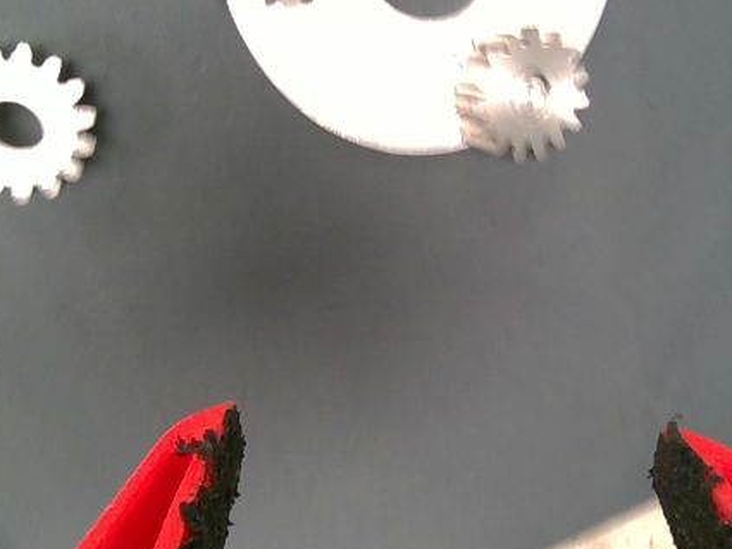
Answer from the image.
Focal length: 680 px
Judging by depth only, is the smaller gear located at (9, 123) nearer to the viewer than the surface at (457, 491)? Yes
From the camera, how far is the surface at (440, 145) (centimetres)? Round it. 25 centimetres
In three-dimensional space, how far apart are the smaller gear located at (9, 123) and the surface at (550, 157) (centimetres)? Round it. 19 centimetres
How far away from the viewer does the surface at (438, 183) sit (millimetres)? 261 millimetres
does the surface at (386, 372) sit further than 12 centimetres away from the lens Yes
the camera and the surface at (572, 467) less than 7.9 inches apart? No
